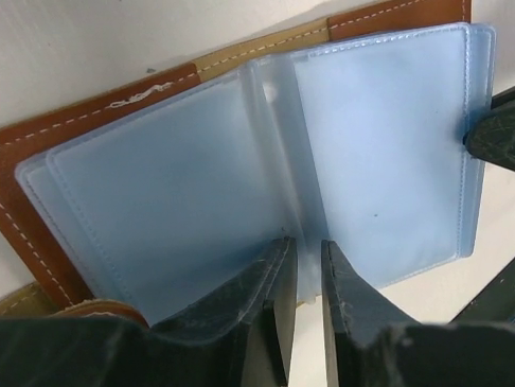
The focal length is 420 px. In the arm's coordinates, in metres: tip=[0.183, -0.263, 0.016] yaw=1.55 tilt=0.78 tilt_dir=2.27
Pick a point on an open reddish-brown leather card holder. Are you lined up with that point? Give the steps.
Open reddish-brown leather card holder: pixel (400, 12)
Spot straight below the gripper: (306, 244)
Gap right in the image ≈ 0.042 m
Gap up in the image ≈ 0.077 m
Image right, in the arm's axes = (cos(yaw), sin(yaw)) = (cos(1.55), sin(1.55)) = (0.021, 1.000)
Image up, in the arm's axes = (-sin(yaw), cos(yaw)) = (-1.000, 0.021)
Move = gap right · image right + gap up · image up = 0.042 · (0.021, 1.000) + 0.077 · (-1.000, 0.021) = (-0.076, 0.044) m
Goal = tip + move = (0.183, -0.263) + (-0.076, 0.044) = (0.107, -0.219) m
Distance to move = √((-0.076)² + 0.044²) = 0.088 m
Lined up (within 0.02 m)? 0.088 ≥ 0.02, so no
